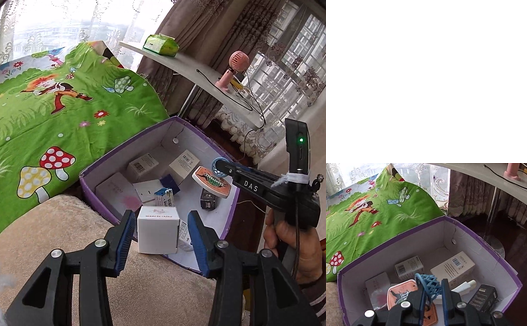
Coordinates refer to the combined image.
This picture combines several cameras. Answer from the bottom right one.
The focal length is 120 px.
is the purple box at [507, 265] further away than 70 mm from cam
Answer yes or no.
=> Yes.
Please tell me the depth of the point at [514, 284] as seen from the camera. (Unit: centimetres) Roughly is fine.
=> The point at [514, 284] sits about 17 cm away.
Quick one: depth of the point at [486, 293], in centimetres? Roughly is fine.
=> Roughly 22 cm.
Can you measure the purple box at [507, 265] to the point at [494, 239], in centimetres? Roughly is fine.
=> ~100 cm
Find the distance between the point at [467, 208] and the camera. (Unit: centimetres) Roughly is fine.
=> About 105 cm.
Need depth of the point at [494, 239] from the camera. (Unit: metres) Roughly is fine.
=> Maybe 1.04 m.
